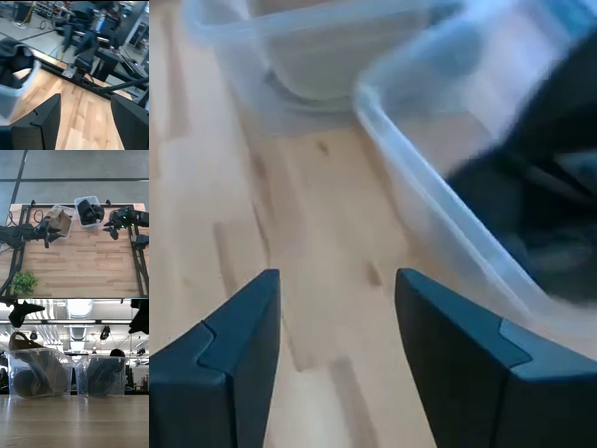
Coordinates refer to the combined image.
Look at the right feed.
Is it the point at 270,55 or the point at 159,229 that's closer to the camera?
the point at 270,55
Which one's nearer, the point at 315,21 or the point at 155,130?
the point at 315,21
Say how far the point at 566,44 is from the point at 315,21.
29.0cm
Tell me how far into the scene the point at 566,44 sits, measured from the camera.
44.5cm
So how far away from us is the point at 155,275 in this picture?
35.6cm
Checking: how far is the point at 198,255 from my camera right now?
36.3cm
